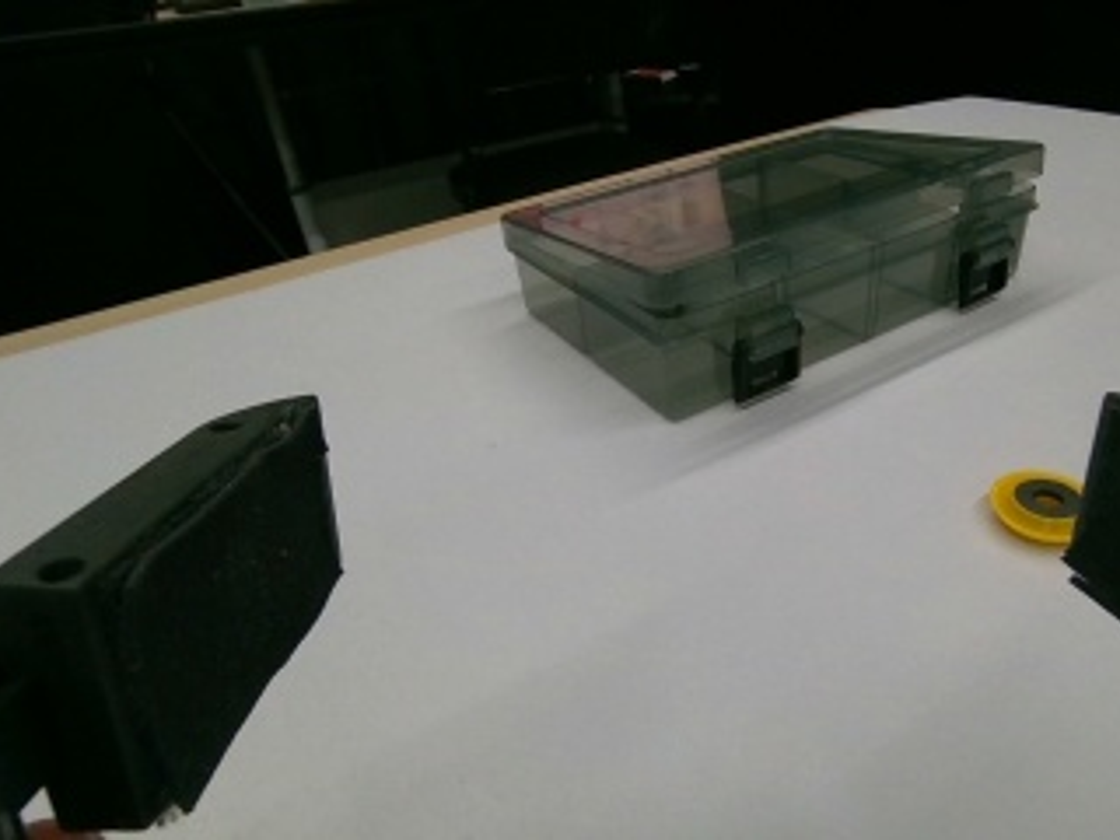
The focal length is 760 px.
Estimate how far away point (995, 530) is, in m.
0.213
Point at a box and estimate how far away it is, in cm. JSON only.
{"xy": [729, 267], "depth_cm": 25.0}
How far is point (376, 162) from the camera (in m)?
1.694
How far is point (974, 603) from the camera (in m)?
0.192
